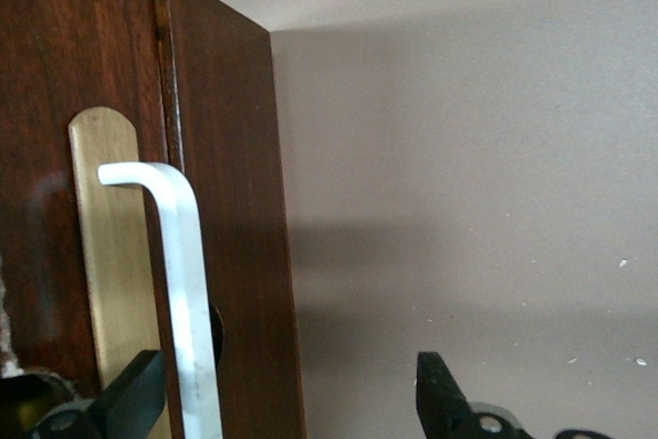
What's the offset between my fingertips and the white handle seen at (171, 190), per axis of my own frame (centimetres)?
3.7 cm to the left, then 7.1 cm up, then 1.7 cm back.
